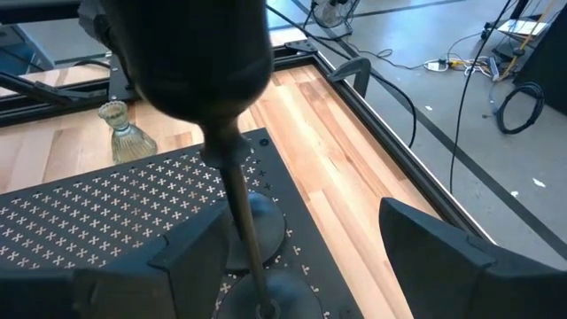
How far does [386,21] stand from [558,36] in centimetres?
143.3

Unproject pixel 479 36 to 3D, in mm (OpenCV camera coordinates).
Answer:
(1809, -1135, 2598)

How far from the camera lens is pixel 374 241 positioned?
36.9 cm

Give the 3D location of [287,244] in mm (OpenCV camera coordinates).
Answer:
(5, 64, 222)

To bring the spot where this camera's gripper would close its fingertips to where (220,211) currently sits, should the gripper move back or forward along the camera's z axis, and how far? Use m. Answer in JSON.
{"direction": "back", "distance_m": 0.018}

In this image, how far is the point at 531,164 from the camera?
157.8 centimetres

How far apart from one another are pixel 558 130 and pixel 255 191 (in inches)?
90.90

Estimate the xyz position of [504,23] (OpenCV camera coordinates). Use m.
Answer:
(1.929, -1.191, 2.463)

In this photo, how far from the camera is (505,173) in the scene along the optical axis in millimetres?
1540

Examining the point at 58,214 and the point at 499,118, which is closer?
the point at 58,214

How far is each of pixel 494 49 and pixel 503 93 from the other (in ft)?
1.748

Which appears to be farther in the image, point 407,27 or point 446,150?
point 407,27

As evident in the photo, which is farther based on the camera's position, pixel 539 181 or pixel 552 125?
pixel 552 125

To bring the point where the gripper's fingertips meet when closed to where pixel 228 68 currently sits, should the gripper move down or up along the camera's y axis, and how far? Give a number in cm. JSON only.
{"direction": "up", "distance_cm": 3.2}

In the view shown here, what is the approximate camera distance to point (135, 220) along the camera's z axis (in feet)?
0.776

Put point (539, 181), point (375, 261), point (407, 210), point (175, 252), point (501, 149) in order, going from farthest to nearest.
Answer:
point (501, 149), point (539, 181), point (375, 261), point (407, 210), point (175, 252)

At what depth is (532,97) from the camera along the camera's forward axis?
76.22 inches

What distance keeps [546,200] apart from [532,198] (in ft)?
0.220

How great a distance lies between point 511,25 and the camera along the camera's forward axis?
7.891 feet

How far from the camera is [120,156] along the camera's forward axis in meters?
0.454

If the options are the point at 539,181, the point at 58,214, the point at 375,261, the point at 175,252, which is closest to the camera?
the point at 175,252

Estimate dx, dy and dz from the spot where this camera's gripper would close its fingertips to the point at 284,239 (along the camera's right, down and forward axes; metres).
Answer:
(-0.008, 0.043, 0.115)

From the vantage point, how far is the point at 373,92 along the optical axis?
2044 millimetres

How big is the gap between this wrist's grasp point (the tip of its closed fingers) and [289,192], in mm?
146

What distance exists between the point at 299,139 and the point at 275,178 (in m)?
0.238

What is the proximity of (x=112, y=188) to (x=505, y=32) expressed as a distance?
308.1cm

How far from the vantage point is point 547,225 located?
52.22 inches
